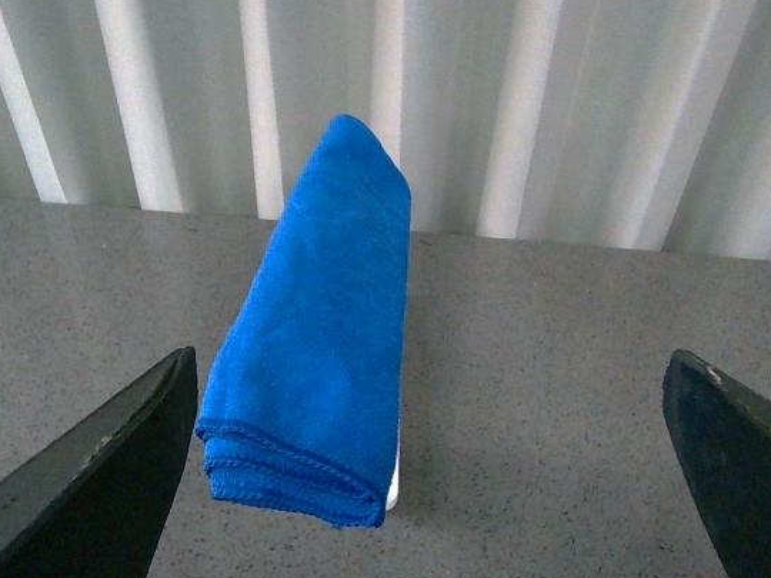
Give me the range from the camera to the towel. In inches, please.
12.3in.
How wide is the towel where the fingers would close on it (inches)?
Just about 4.0in.
